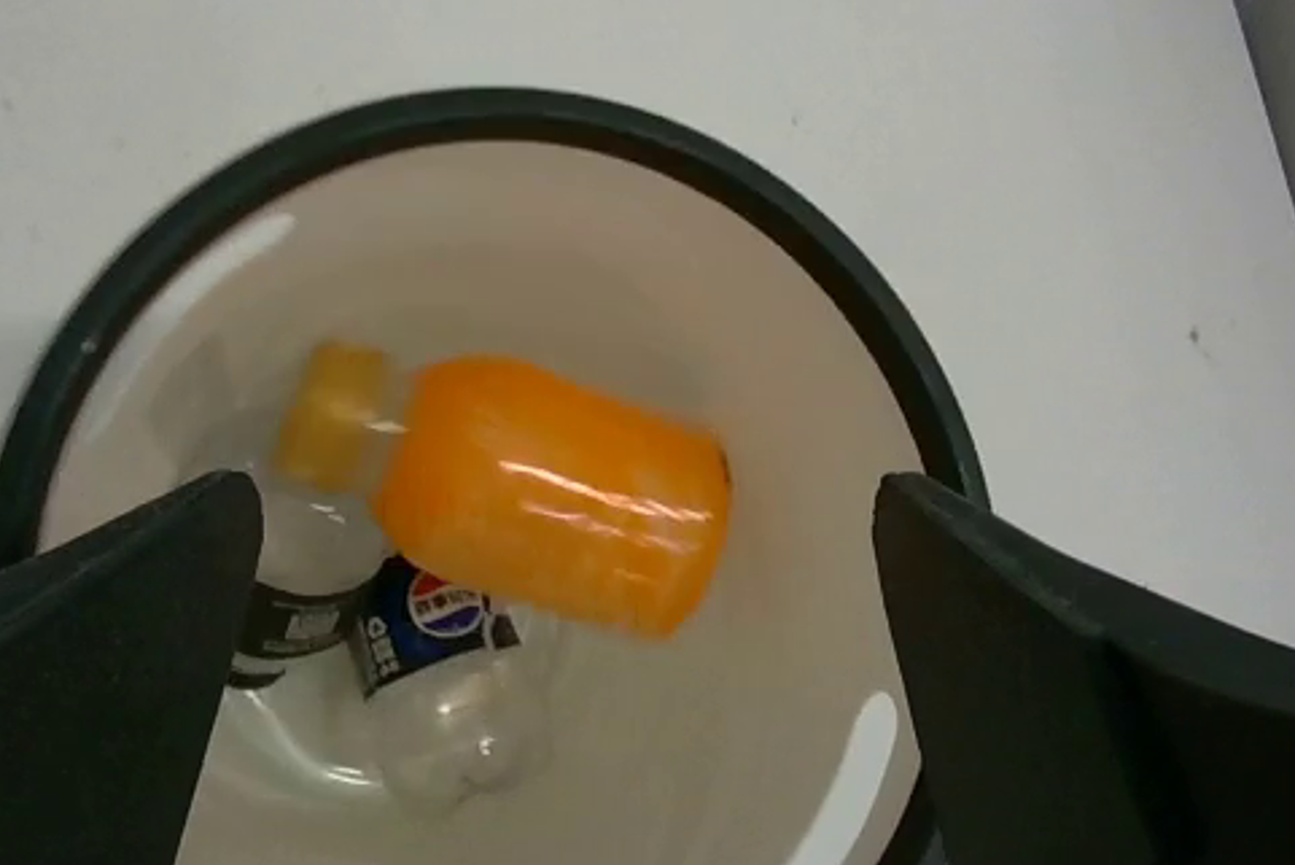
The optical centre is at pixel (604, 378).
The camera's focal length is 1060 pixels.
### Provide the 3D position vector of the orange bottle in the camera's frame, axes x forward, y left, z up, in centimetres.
(26.4, 2.2, -2.6)

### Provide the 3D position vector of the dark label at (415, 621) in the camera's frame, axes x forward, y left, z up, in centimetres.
(36.1, 6.5, -8.3)

